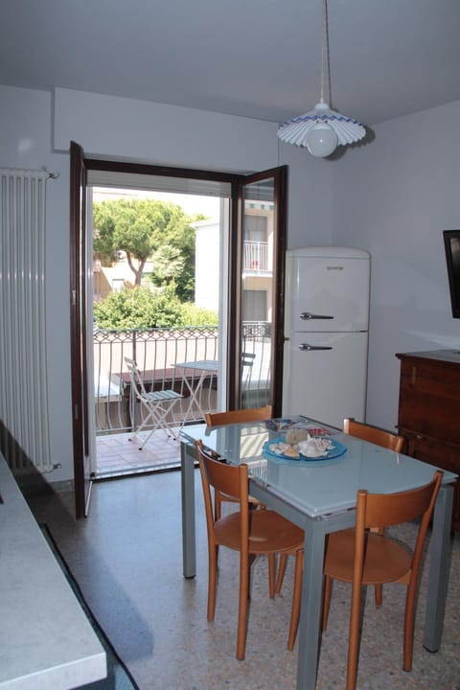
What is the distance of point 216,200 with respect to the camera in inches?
338

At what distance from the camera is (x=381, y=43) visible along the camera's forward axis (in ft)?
8.99

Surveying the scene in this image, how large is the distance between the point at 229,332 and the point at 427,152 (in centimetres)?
198

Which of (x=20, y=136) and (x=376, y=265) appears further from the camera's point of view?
(x=376, y=265)

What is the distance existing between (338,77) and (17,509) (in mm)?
2920

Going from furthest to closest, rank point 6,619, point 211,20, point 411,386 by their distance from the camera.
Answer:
point 411,386 > point 211,20 > point 6,619

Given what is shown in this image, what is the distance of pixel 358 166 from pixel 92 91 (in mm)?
2096

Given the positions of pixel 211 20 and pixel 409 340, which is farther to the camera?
pixel 409 340

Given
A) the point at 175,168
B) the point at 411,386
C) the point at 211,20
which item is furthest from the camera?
the point at 175,168

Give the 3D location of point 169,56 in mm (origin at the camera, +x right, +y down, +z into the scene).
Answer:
(-319, -1513, 2930)

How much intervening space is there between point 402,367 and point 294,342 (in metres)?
0.88

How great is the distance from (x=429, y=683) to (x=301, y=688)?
53cm

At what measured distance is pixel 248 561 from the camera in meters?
2.20

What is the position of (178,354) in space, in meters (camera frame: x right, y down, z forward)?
(-0.74, 0.13, 8.02)

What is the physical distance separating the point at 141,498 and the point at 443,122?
10.7 ft

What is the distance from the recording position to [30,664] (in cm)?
84

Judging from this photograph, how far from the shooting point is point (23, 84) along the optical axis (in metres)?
3.51

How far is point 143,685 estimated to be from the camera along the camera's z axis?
6.77ft

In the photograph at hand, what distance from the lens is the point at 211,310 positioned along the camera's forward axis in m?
9.87

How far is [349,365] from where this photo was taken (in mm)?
4266

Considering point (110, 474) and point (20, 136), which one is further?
point (110, 474)

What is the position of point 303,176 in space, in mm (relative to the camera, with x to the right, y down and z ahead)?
(601, -1380, 4590)

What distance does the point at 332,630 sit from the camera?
2.40 m
